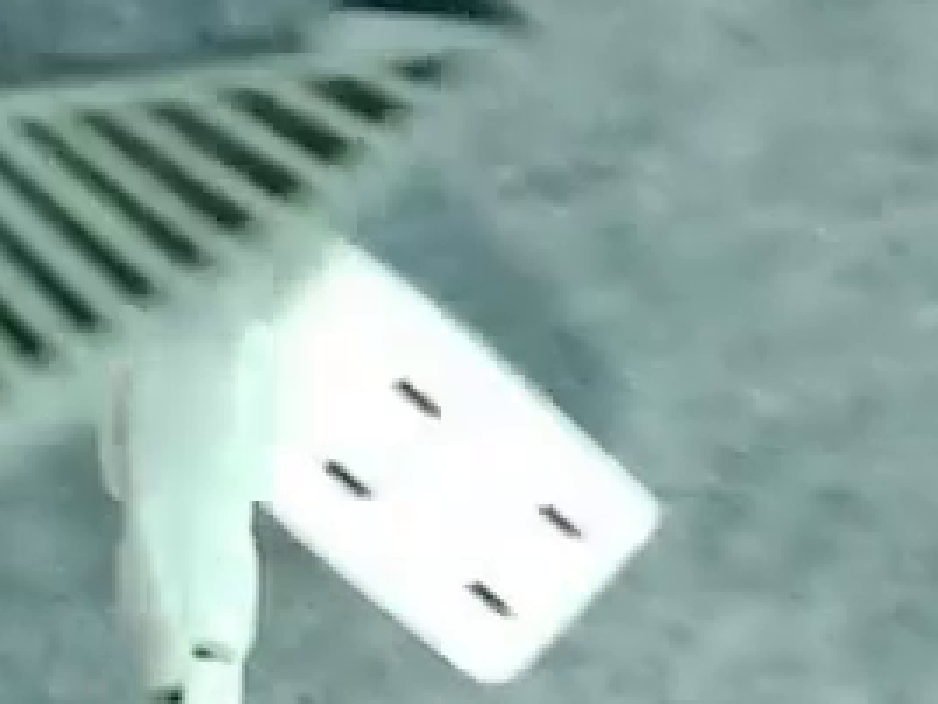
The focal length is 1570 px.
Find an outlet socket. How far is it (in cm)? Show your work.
Pixel: (456, 520)
Opposite edges: (280, 349), (591, 605)
Size in pixels = √((591 - 280)² + (605 - 349)²) = 403 px
True size ≈ 4.5 cm
Depth = focal length × true size / size in pixels = 1570 × 4.5 / 403 = 17.5 cm
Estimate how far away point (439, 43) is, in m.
0.098
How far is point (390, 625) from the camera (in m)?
0.196
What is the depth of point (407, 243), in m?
0.182
